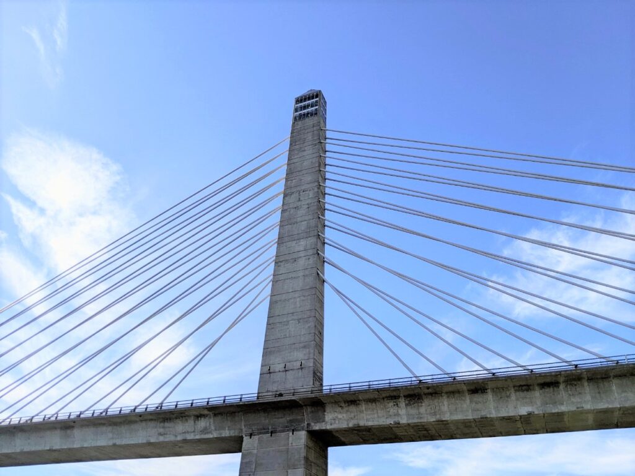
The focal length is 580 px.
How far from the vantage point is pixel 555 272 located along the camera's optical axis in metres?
29.6

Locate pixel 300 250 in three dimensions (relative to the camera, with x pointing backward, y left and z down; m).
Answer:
(-40.59, 1.19, 0.84)

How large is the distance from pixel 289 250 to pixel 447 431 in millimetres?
15987

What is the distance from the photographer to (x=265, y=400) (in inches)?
1358

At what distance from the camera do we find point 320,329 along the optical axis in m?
37.9

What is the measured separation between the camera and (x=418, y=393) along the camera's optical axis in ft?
105

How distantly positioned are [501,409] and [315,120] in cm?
2715

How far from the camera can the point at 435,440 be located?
34.1m

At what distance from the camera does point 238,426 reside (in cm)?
3500

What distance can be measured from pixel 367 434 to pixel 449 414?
5.27 m

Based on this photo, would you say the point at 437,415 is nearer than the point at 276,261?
Yes

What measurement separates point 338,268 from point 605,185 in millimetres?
16062

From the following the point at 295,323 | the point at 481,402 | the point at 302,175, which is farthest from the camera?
the point at 302,175

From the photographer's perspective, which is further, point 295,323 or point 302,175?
point 302,175

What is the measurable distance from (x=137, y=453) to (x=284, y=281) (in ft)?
49.1

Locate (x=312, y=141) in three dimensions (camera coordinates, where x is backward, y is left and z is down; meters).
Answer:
(-46.09, 0.37, -7.67)

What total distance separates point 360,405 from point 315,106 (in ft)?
85.6

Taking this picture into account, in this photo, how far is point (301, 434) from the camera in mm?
33312

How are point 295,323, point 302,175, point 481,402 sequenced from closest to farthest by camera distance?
point 481,402 < point 295,323 < point 302,175

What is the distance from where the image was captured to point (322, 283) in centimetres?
4006

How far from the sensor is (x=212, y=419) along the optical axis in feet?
117

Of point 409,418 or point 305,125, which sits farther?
point 305,125

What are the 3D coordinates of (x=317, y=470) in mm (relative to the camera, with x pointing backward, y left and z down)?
(-33781, -18, 13455)
